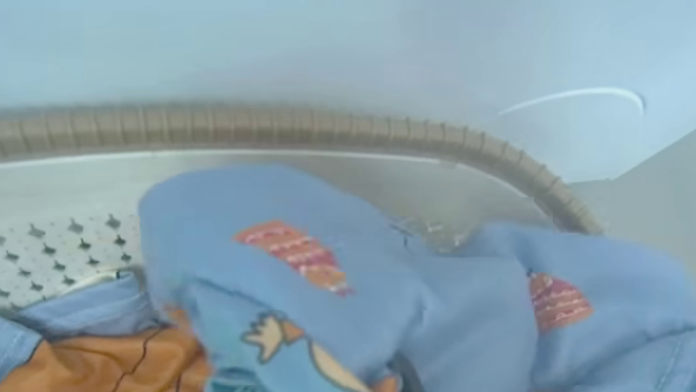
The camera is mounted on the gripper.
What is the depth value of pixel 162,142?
191 millimeters

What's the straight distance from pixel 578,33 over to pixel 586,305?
93 millimeters

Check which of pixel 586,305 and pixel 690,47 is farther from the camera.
pixel 690,47

